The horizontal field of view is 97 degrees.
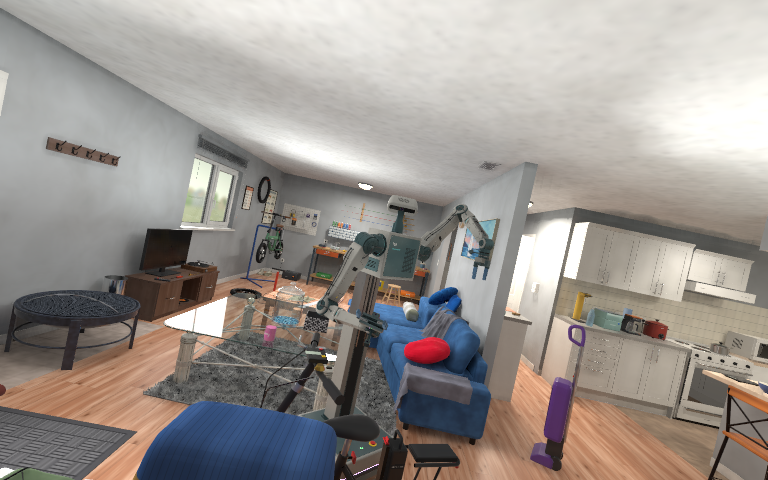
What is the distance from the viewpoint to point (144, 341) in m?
3.313

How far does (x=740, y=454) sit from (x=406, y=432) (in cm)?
302.8

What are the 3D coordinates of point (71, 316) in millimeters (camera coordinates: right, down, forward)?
(-2353, 576, 2579)

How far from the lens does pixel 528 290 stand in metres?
5.753

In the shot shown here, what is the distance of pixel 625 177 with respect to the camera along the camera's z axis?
301.6 centimetres

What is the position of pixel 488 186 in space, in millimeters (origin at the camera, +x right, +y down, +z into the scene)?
(1327, -679, 4349)

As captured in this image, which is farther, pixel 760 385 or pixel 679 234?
pixel 679 234

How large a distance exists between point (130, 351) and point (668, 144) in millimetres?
4462

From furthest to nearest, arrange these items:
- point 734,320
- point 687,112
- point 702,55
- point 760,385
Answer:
point 734,320 > point 760,385 > point 687,112 > point 702,55

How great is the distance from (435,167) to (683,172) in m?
2.343

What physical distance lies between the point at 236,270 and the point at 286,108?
14.930ft

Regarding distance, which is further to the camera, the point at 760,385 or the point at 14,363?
the point at 760,385

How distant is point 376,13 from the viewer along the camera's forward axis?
4.893 feet

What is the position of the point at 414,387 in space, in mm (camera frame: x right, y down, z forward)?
(240, 1159, 2690)

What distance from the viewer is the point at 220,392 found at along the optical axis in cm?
268.9

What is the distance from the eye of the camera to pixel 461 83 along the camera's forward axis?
1.954m

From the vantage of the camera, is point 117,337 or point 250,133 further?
point 250,133

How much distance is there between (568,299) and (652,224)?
1568 millimetres

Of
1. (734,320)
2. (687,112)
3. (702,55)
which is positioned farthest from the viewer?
(734,320)

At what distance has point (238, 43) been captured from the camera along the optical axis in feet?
6.738

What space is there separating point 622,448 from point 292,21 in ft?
14.293

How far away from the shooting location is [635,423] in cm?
389.4

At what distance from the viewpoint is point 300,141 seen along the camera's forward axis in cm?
440.9
